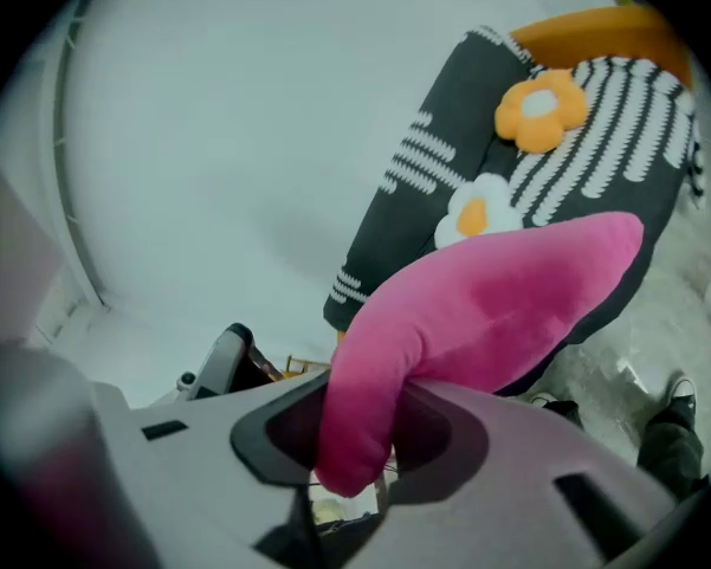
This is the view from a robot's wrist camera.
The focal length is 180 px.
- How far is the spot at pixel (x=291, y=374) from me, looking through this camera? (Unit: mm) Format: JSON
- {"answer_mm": 1064}
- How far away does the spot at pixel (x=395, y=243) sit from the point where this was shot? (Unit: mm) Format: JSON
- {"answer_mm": 728}
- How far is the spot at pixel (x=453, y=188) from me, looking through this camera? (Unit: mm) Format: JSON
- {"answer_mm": 558}
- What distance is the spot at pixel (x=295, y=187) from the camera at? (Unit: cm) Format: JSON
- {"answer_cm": 64.2}
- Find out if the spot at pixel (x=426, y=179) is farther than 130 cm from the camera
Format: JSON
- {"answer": false}
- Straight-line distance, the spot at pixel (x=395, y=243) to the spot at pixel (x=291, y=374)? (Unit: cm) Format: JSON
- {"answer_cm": 101.8}
